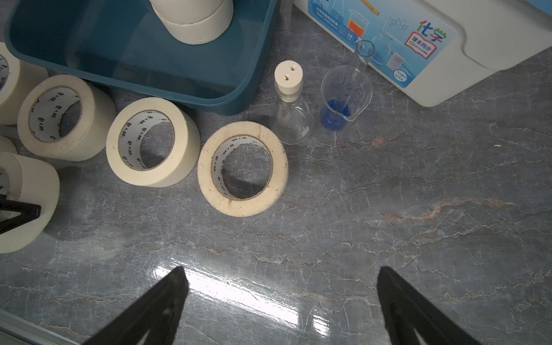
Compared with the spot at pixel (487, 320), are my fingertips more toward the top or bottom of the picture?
top

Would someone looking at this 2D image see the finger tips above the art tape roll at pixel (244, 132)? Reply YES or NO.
NO

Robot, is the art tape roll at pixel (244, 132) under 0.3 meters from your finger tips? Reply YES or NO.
YES

